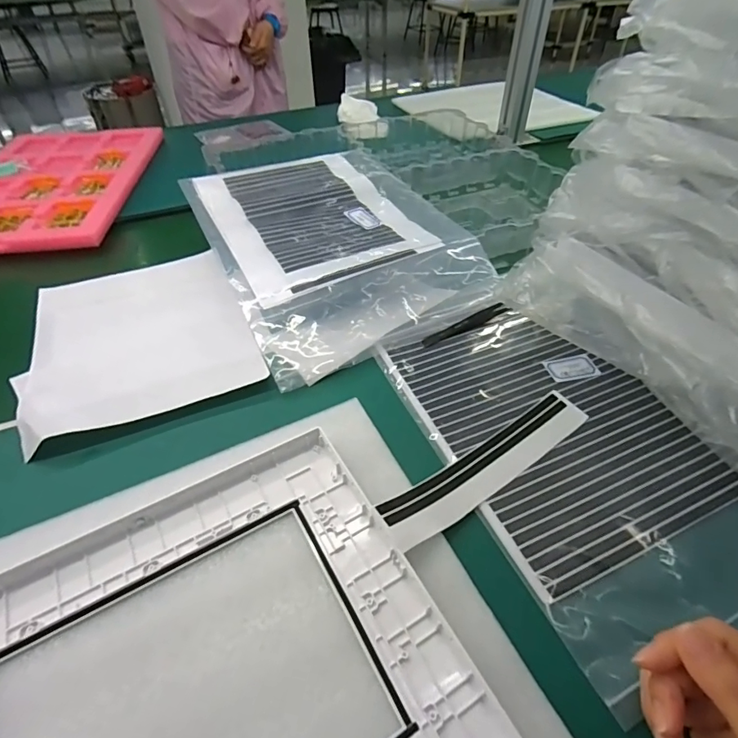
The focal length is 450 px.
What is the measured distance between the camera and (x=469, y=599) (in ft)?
0.99

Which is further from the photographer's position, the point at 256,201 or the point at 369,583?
the point at 256,201

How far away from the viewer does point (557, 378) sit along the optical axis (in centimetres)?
45.3

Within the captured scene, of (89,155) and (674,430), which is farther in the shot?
(89,155)

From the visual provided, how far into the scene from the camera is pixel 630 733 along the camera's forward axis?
259 mm

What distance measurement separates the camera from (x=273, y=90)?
1632 millimetres

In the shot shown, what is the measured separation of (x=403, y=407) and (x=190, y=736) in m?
0.28

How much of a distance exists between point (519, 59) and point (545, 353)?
0.67 metres

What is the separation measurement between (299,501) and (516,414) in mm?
211

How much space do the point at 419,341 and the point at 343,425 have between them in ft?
0.47

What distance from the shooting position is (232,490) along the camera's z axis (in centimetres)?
35.4

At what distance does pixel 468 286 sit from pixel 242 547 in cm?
36.0

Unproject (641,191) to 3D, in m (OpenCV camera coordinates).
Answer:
(0.196, -0.127, 0.324)

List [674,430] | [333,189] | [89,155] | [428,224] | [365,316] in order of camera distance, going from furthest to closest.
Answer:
[89,155] → [333,189] → [428,224] → [365,316] → [674,430]

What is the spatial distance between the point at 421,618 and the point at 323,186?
0.56 meters

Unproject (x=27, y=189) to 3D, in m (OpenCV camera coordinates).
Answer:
(-0.572, -0.302, 0.755)

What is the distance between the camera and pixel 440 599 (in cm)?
29.8

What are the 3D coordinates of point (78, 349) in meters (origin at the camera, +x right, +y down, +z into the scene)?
(-0.316, -0.022, 0.490)

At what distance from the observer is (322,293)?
48.7 cm

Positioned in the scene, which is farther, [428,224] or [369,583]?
[428,224]

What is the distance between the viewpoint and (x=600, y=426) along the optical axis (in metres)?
0.41

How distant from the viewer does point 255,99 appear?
1596 millimetres

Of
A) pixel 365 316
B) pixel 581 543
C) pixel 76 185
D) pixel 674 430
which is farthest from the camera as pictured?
pixel 76 185
